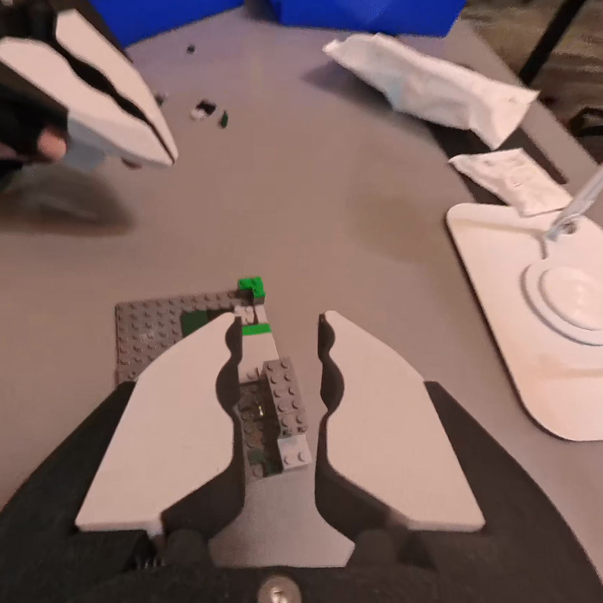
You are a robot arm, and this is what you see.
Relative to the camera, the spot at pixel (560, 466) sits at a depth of 0.235 m.
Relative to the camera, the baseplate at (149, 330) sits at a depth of 0.233 m.
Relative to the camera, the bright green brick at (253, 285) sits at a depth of 0.252 m.
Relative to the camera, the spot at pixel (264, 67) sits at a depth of 0.463 m.
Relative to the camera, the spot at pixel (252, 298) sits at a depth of 0.258 m.
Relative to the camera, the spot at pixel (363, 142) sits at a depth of 0.412 m.
